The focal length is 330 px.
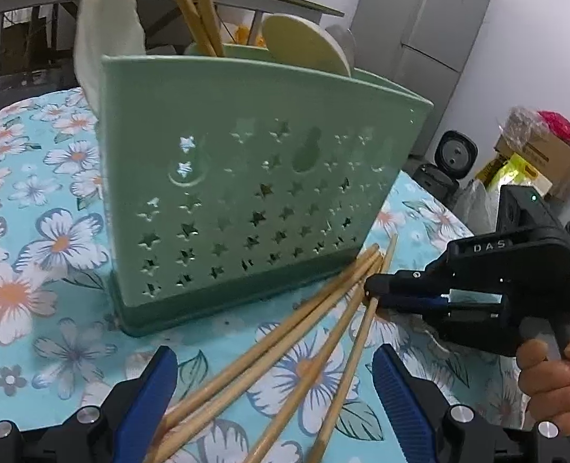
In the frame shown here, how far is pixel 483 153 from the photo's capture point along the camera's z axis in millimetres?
1876

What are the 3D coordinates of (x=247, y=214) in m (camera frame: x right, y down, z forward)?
(-0.018, -0.008, 0.157)

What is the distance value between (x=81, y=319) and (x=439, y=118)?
8.094 feet

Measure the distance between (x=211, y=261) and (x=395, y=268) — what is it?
169 mm

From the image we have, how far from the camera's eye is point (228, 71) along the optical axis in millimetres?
104

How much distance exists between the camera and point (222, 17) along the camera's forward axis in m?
1.628

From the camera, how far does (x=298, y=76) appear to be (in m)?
0.120

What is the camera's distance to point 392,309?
8.94 inches

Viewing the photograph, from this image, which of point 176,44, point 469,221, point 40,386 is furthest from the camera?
point 176,44

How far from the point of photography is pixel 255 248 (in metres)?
0.178

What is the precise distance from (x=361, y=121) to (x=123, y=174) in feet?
0.375

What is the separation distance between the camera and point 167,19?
1.329m

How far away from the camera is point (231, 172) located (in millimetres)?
136

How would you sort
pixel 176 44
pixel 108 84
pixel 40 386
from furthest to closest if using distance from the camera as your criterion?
pixel 176 44 > pixel 40 386 > pixel 108 84

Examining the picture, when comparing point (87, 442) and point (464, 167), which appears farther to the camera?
point (464, 167)

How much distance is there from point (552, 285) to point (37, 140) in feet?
1.586

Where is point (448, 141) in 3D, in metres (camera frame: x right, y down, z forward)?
(0.935, -0.540, 1.659)

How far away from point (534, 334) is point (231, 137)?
200 mm

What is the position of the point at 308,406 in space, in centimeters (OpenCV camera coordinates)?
(1.3, 9.0, 15.1)

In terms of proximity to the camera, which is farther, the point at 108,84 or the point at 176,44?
the point at 176,44

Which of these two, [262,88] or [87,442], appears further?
[262,88]

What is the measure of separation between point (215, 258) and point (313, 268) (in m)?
0.082

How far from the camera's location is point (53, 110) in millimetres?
347
